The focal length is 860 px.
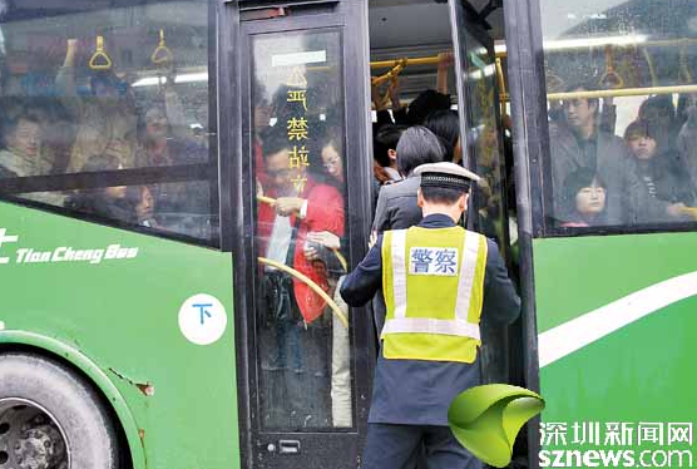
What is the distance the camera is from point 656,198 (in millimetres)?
3741

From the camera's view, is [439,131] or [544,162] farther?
[439,131]

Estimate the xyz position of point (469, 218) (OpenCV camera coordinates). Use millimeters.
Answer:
(554, -72, 3928)

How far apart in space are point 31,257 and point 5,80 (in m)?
0.92

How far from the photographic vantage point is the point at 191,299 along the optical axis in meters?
4.09

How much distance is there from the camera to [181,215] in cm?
413

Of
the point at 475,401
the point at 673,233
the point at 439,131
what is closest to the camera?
the point at 475,401

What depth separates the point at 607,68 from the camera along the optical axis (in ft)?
12.5

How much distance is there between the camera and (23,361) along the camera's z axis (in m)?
4.24

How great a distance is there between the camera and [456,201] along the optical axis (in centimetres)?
327

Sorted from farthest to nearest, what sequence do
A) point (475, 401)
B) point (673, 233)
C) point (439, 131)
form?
1. point (439, 131)
2. point (673, 233)
3. point (475, 401)

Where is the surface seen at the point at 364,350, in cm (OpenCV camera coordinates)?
(7, 54, 401)

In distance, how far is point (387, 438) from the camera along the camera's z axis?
10.5 feet

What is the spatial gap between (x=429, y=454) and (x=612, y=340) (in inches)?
39.3

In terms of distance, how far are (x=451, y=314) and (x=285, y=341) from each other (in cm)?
123

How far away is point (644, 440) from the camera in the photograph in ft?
12.1

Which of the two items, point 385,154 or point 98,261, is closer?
point 98,261

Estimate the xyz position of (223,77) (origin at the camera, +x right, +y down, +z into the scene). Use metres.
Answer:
(-0.60, -0.76, 4.13)

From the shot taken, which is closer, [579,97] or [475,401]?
[475,401]

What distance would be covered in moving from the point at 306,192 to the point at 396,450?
141cm

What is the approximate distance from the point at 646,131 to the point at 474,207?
2.68ft

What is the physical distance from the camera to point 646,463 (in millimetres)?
3676

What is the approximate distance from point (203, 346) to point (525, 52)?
202 centimetres
